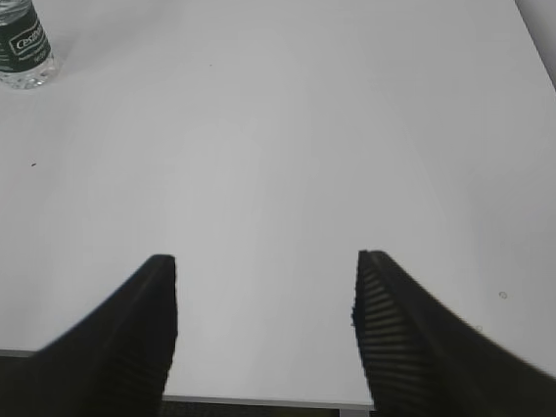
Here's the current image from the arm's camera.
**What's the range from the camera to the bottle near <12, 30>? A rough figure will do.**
43 cm

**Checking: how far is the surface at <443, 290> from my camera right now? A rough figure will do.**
39 cm

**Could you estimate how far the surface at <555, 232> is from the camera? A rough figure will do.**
43 cm

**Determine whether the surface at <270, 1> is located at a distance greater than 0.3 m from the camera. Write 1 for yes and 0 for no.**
1

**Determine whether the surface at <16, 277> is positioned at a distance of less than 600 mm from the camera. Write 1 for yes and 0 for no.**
1

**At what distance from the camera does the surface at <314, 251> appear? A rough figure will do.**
41 cm

